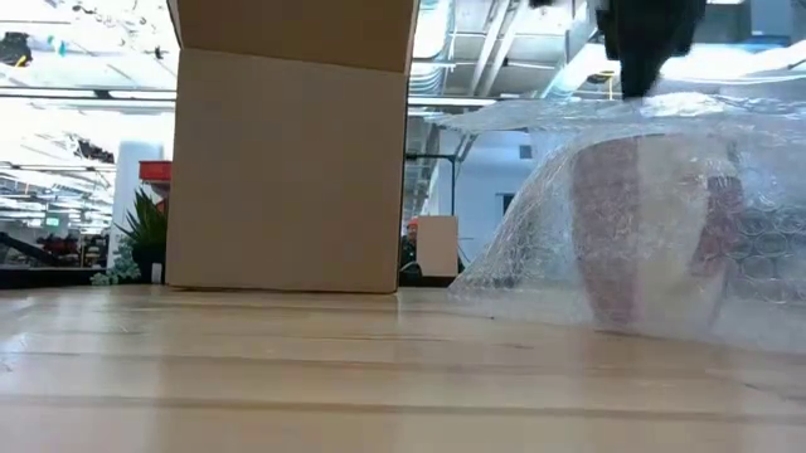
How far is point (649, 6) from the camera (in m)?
0.22
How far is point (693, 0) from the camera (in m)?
0.23
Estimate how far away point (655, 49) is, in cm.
22.1
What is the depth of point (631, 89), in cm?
23.1
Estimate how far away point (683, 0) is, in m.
0.21
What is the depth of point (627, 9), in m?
0.23
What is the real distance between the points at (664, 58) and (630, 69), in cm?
2.4
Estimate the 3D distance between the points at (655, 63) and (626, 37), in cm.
2.2
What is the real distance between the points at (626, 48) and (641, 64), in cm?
1.3
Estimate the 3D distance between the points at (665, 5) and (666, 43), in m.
0.02
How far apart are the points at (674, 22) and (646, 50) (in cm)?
1.7
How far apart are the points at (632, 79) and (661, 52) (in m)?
0.02
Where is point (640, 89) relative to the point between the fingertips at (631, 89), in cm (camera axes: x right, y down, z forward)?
0.4, 0.0, -0.1
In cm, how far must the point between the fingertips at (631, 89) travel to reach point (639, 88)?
0.5
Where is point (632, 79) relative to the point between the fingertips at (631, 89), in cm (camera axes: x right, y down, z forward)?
-0.2, -0.4, -0.5
